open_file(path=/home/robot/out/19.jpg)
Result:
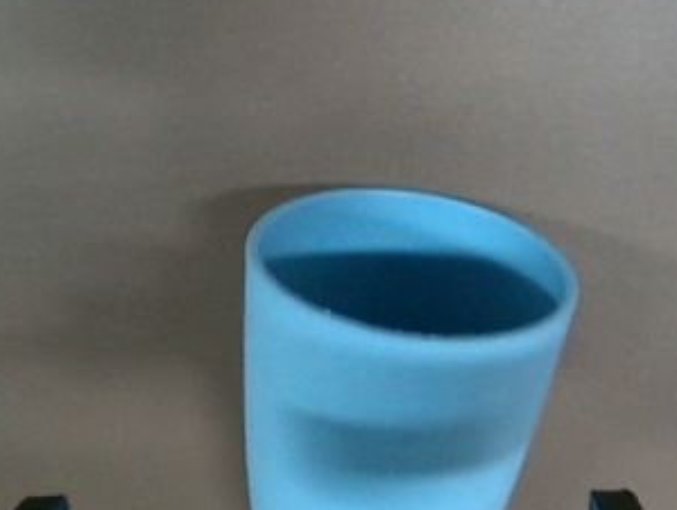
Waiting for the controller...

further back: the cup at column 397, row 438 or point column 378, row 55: point column 378, row 55
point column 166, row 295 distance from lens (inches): 10
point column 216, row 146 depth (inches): 10
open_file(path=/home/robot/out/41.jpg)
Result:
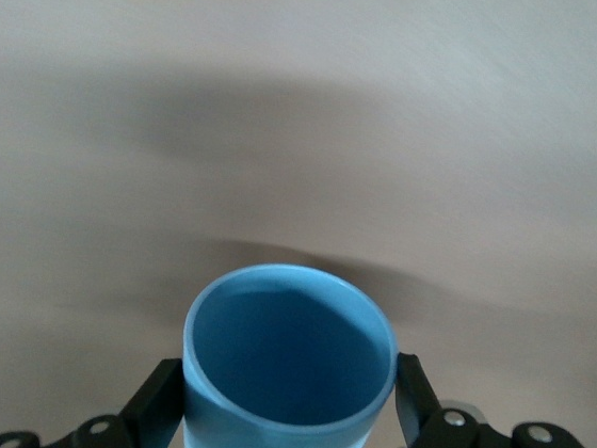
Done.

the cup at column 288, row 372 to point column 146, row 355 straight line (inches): 4
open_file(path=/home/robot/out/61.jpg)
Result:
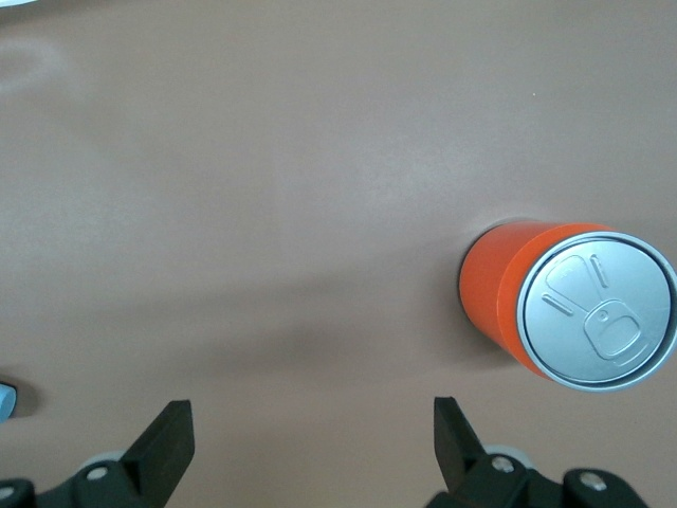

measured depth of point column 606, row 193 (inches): 24
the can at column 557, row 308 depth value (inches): 16
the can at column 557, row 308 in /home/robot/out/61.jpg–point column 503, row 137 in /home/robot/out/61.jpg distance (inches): 12
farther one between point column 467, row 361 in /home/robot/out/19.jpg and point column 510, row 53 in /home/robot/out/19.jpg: point column 510, row 53 in /home/robot/out/19.jpg
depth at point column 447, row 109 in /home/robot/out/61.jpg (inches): 24
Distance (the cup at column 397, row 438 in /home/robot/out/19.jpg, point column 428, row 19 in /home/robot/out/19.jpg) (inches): 4
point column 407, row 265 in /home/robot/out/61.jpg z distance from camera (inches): 24
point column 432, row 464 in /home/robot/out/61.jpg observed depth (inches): 26
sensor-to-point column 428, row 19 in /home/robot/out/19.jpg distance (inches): 9
